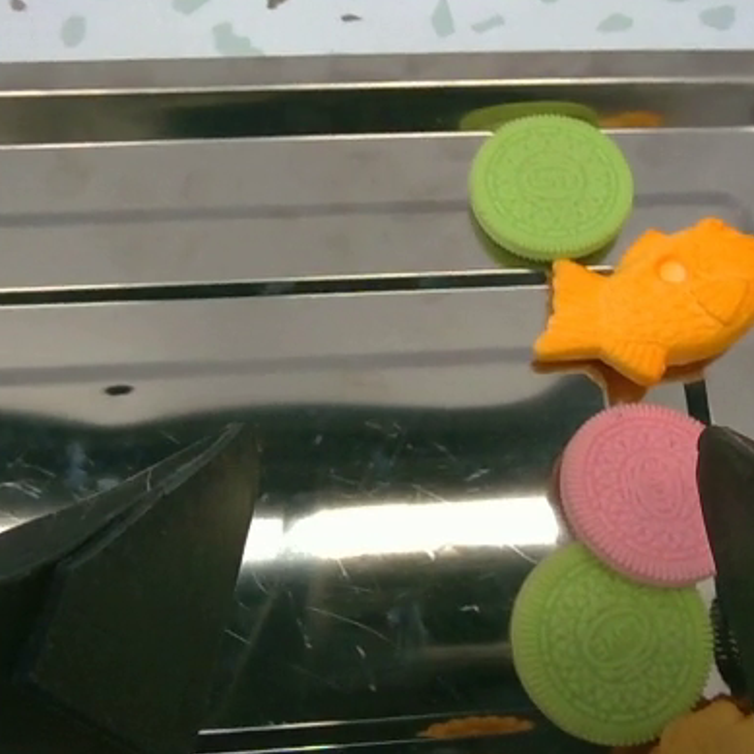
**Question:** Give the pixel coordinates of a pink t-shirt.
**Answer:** can't see any pink t-shirt

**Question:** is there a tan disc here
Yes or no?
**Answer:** no

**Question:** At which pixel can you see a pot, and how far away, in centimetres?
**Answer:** can't see any pot

**Question:** Can you see a pink disc? Yes or no?
**Answer:** yes

